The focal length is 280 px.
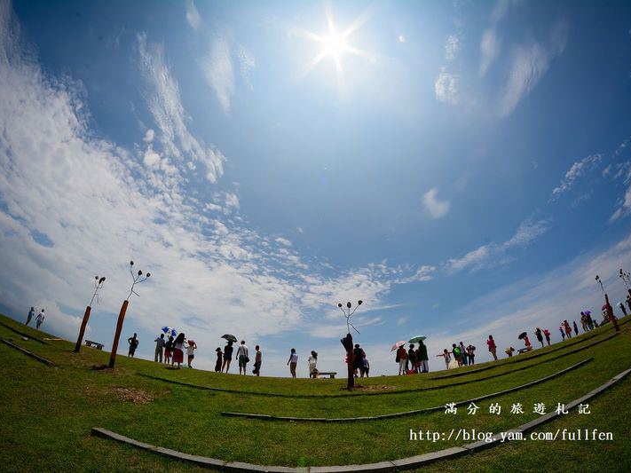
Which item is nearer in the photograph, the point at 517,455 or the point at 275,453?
the point at 517,455

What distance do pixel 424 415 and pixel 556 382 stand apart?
6.67 meters

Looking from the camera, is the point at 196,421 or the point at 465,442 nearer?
the point at 465,442

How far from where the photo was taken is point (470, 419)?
9.56m

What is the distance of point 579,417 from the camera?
792 centimetres

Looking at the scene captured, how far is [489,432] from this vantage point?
824 centimetres

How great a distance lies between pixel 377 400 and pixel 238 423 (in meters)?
6.88

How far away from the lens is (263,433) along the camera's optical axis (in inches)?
377

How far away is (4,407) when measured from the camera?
9.38 m

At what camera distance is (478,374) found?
18339mm

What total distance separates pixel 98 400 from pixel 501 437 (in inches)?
554

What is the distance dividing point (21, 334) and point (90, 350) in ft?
12.7

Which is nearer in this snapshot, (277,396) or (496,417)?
(496,417)

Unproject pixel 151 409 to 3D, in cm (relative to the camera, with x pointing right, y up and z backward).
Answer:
(-636, -680, -1133)

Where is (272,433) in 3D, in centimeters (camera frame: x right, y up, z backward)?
(-142, -665, -958)

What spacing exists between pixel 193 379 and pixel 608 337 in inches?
1153

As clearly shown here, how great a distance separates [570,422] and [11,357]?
2226 centimetres

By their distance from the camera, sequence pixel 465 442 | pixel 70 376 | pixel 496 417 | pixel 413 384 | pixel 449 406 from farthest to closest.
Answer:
1. pixel 413 384
2. pixel 70 376
3. pixel 449 406
4. pixel 496 417
5. pixel 465 442

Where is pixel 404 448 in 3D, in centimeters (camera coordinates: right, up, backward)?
(252, -599, -788)

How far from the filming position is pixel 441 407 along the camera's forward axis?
11.2 m

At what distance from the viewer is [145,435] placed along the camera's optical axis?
29.1ft

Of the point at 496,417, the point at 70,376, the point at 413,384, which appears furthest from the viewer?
the point at 413,384

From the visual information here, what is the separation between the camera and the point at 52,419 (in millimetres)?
9149
